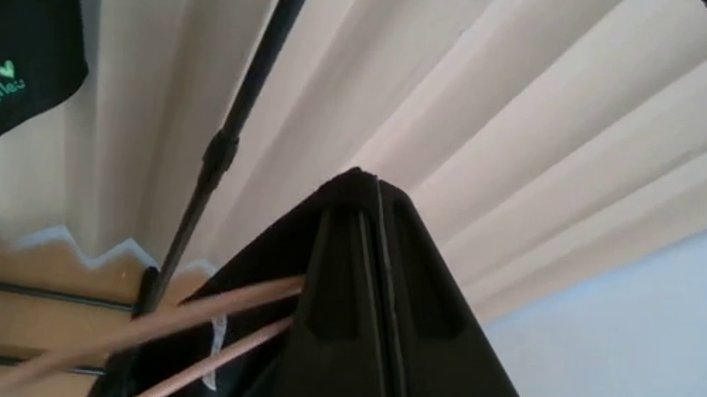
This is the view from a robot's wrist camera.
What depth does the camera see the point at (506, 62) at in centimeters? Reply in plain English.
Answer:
Somewhere near 68.3 centimetres.
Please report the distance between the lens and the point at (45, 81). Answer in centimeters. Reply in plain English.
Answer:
The point at (45, 81) sits about 62.2 centimetres away.
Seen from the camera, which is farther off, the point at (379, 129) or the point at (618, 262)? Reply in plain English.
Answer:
The more distant is the point at (618, 262).
